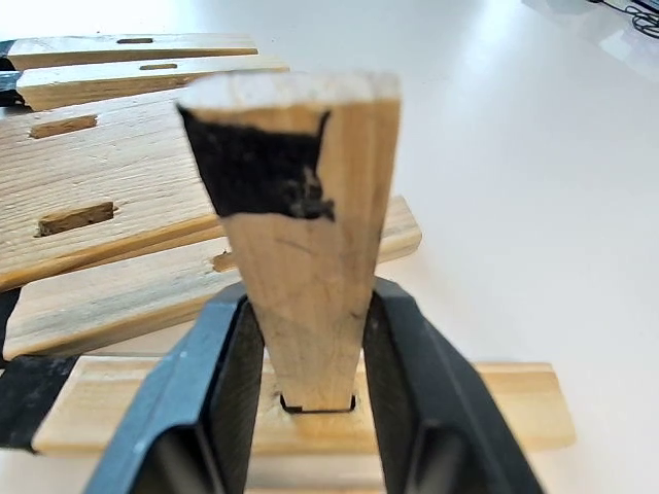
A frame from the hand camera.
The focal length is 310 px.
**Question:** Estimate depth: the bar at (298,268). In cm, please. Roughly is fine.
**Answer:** Estimated at 6 centimetres.

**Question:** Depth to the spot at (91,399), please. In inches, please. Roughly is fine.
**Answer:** The spot at (91,399) sits about 4 inches away.

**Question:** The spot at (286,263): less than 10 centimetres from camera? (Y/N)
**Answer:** Y

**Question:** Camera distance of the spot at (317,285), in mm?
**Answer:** Roughly 65 millimetres from the viewpoint.

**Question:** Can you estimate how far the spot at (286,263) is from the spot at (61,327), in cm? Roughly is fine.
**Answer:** ~11 centimetres

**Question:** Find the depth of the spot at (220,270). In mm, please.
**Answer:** 131 millimetres.

